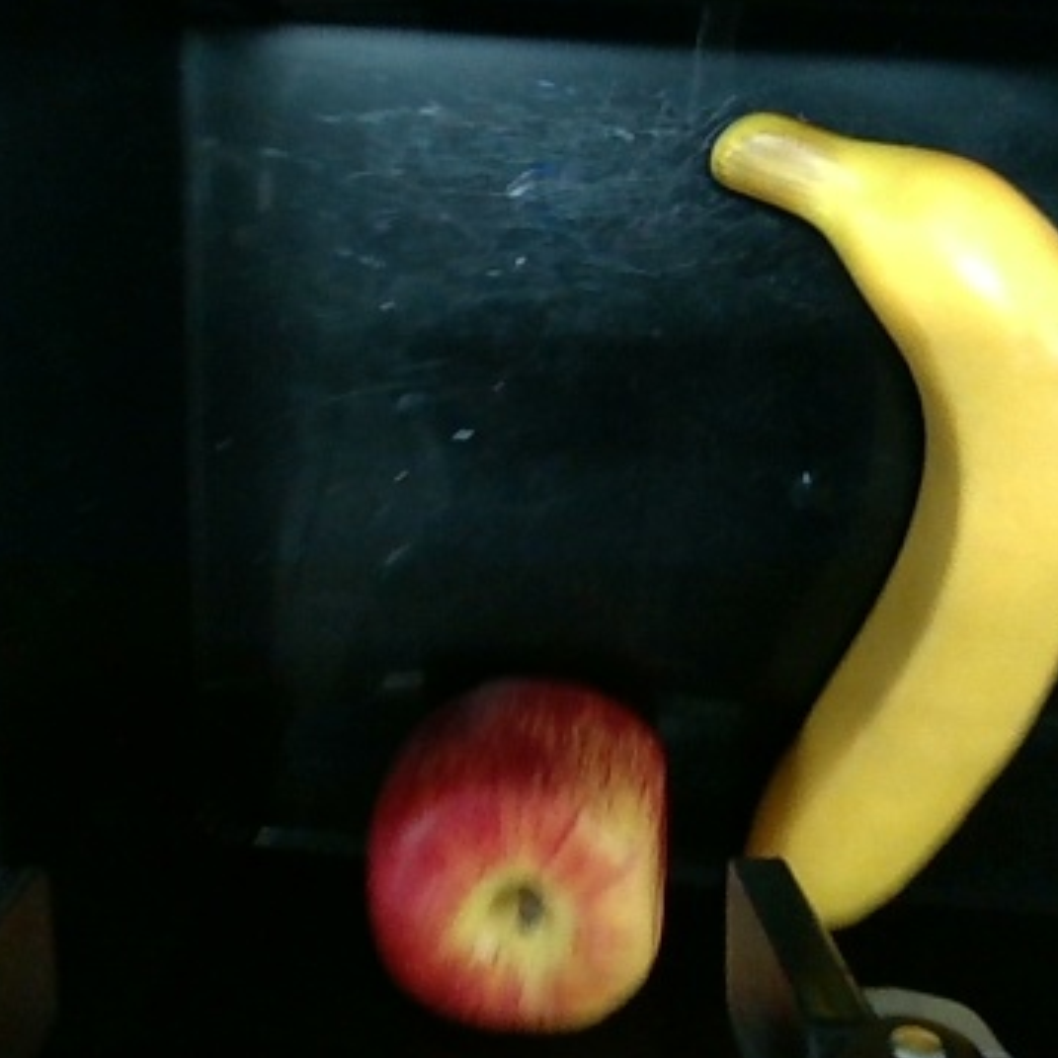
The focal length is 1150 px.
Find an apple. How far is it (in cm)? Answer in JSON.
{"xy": [514, 834], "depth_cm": 23.5}
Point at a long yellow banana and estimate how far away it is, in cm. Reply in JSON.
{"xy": [982, 294], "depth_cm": 22.6}
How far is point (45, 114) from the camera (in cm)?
19.9
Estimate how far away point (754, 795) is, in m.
0.298
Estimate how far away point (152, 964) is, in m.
0.262
